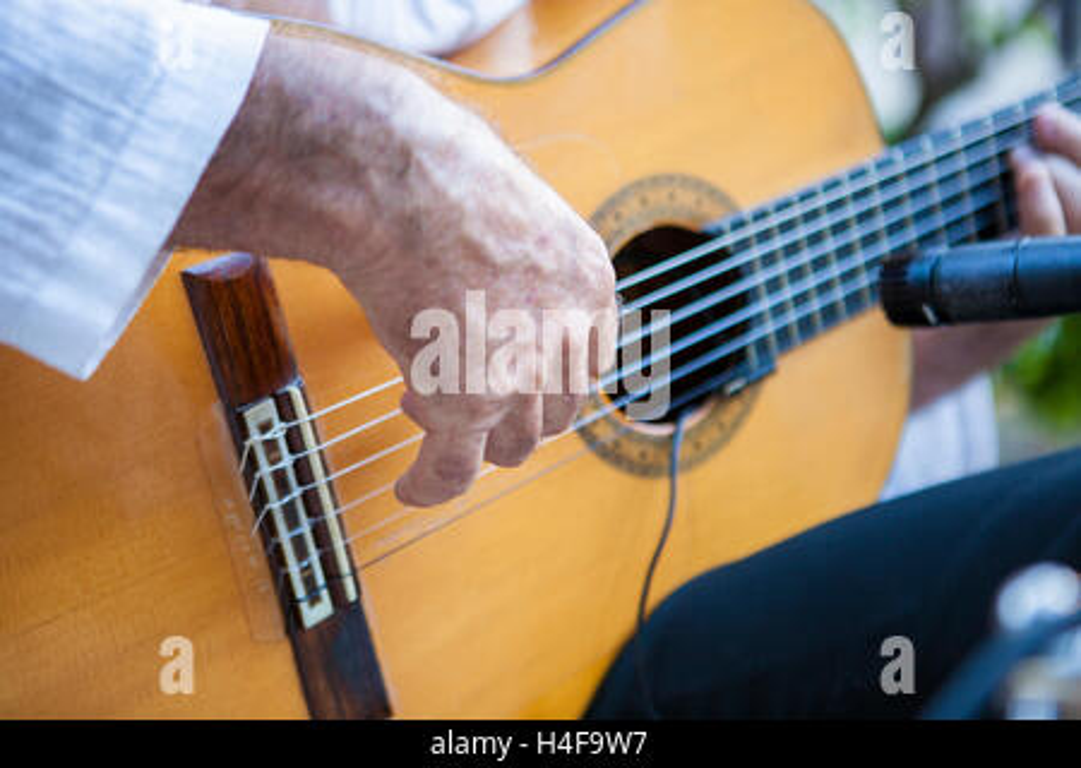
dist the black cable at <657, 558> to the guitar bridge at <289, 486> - 0.202 metres
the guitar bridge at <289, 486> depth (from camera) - 0.602 metres
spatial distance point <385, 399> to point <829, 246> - 0.262 metres
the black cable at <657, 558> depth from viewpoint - 0.737 metres
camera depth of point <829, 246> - 0.786 metres
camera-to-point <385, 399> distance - 0.632 metres
